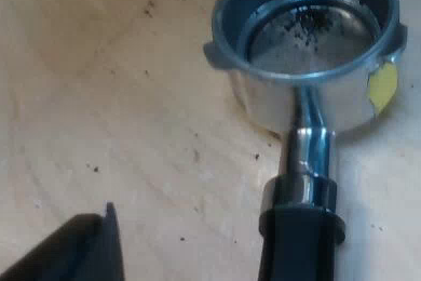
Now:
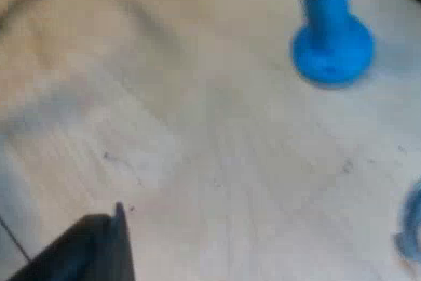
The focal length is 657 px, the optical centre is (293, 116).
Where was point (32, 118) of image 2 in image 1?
out of view
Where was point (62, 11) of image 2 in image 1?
out of view
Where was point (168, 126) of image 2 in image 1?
out of view
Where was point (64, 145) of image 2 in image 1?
out of view
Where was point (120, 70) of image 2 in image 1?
out of view
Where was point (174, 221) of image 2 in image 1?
out of view
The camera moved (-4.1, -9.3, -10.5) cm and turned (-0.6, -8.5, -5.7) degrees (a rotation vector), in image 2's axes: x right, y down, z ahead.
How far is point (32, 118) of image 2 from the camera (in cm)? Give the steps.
Match in image 1: out of view, so can't triangulate
Depth ~ 43.5 cm
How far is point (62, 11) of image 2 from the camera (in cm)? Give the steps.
Match in image 1: out of view, so can't triangulate
Depth ~ 48.6 cm
